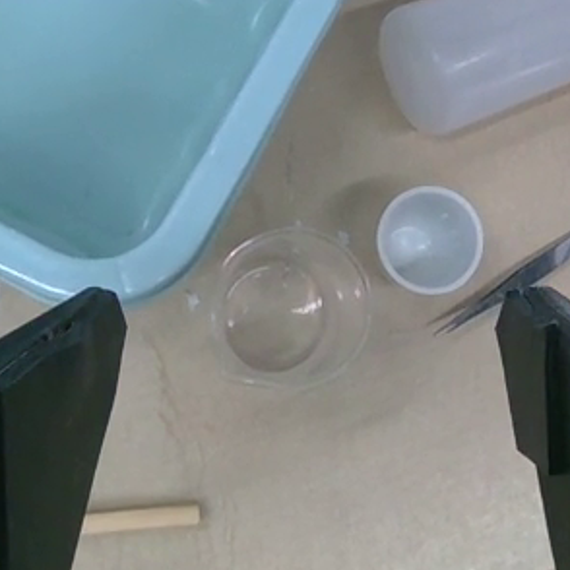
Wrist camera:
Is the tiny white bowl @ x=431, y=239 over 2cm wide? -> Yep
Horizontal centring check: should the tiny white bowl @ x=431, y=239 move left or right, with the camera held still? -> left
